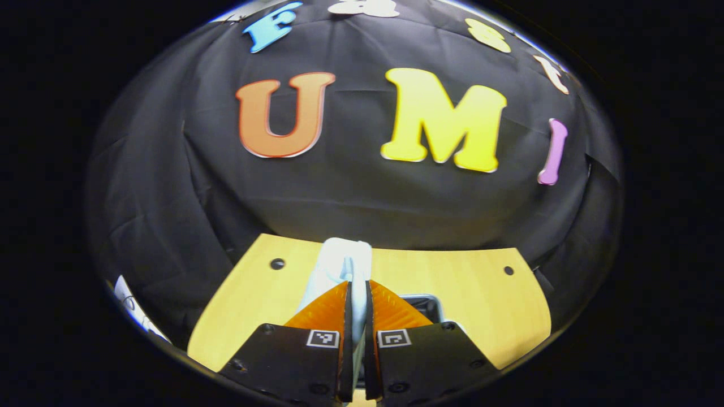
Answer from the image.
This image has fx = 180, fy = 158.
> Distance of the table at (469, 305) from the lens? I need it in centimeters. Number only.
38.3
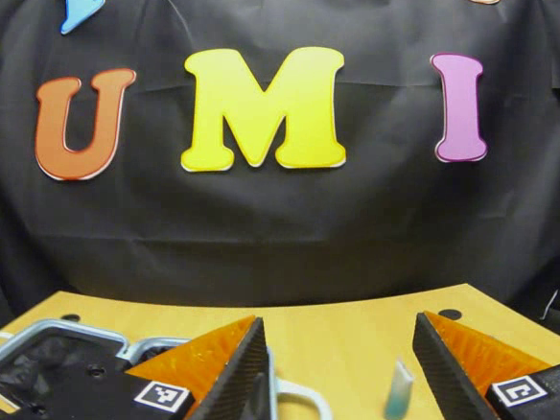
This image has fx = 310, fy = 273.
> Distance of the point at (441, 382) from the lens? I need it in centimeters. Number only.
8.1
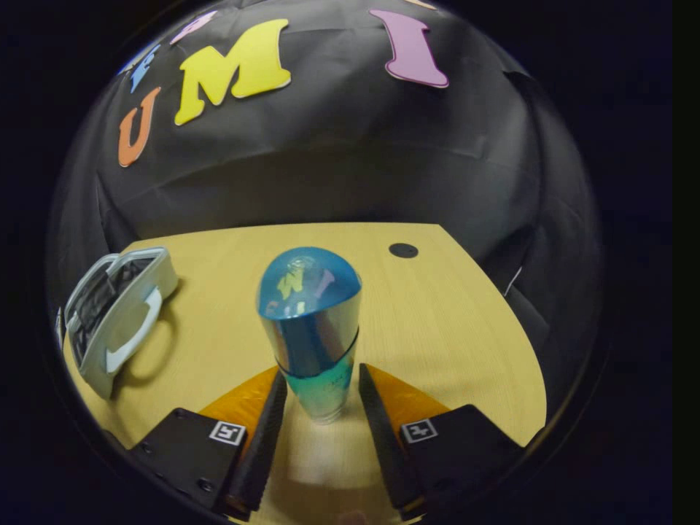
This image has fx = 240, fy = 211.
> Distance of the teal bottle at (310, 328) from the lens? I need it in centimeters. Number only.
7.1
